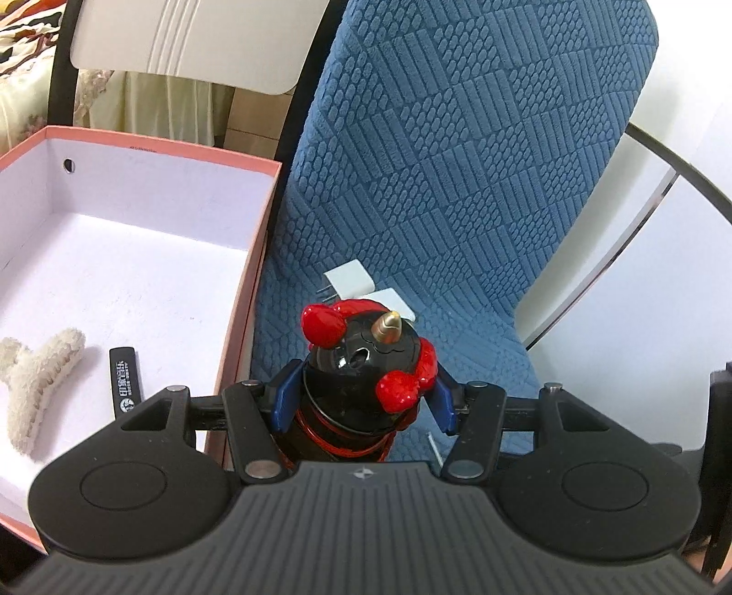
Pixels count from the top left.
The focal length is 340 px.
> depth of the pink box @ <243, 283>
Options: 0.191 m | 0.314 m
0.191 m
> What depth would a depth sensor at the camera report for the spot at <273, 193>?
Options: 0.417 m | 0.285 m
0.285 m
> What's the distance from my viewpoint to the spot at <350, 10>?
Options: 0.138 m | 0.219 m
0.219 m
> If I drew a straight line from the spot at <350, 10> to the pink box @ <243, 283>, how long would it be?
Options: 0.238 m | 0.352 m
0.238 m
> How much extra depth does the spot at <602, 165> have over the spot at <329, 38>?
Options: 0.042 m | 0.022 m | 0.083 m | 0.161 m
0.083 m
> If I drew a straight line from the spot at <357, 69> to the spot at <329, 38>, how long would it be?
Options: 0.110 m | 0.026 m | 0.053 m
0.053 m
> What's the z-distance of the spot at <530, 101> from the camera?
Options: 0.071 m | 0.291 m | 0.182 m | 0.114 m
0.291 m
